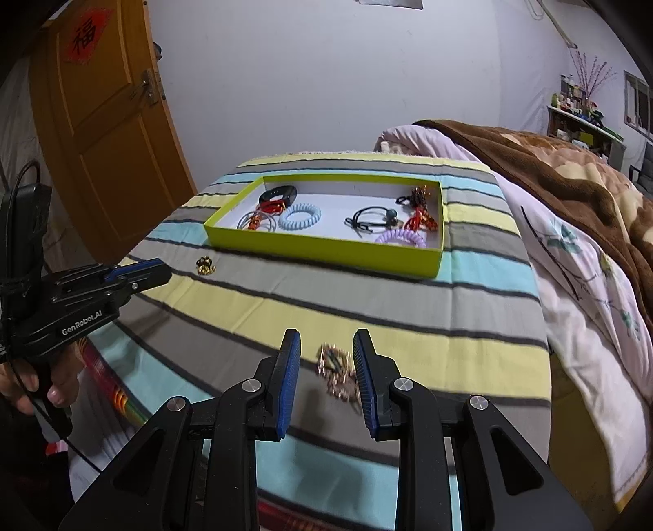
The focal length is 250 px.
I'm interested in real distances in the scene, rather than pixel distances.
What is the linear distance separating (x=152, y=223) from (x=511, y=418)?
1504 millimetres

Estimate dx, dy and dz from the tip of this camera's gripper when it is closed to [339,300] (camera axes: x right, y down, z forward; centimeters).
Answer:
(1.2, -1.3, 9.1)

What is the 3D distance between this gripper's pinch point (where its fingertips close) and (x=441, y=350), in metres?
0.097

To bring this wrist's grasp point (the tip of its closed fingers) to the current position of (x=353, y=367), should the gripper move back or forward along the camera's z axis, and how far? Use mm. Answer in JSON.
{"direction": "forward", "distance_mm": 42}

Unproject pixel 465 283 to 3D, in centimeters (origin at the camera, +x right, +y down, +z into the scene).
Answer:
(13.0, 0.8, 20.7)

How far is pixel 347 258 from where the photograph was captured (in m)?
0.240

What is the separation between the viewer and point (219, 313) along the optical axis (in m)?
0.228

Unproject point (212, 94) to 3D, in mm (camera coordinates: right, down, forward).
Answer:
(-602, -967, 994)

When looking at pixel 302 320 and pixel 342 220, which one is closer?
pixel 302 320

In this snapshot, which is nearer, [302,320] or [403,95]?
[302,320]

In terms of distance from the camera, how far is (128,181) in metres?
0.928

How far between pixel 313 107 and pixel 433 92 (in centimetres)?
74.6

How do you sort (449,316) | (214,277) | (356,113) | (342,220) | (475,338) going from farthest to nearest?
(356,113) > (342,220) > (214,277) > (449,316) > (475,338)

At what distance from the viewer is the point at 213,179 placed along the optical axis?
134.9cm

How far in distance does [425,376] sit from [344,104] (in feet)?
4.652

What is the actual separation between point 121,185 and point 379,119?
147.1cm

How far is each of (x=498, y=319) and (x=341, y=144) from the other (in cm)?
139.0

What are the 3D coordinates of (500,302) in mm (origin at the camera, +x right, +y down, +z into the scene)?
(156, 25, 183)

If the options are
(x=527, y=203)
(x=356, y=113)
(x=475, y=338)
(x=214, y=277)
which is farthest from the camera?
(x=356, y=113)

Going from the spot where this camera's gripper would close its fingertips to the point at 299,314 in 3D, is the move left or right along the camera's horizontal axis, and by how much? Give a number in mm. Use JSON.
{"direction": "left", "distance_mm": 23}

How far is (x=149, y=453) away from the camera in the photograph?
1.80 inches

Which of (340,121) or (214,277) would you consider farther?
(340,121)

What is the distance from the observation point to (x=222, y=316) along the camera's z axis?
223 mm

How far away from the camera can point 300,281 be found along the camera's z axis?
244 millimetres

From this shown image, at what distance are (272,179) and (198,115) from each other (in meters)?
1.164

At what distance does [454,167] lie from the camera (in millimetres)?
398

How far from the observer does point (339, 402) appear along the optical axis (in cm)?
15.3
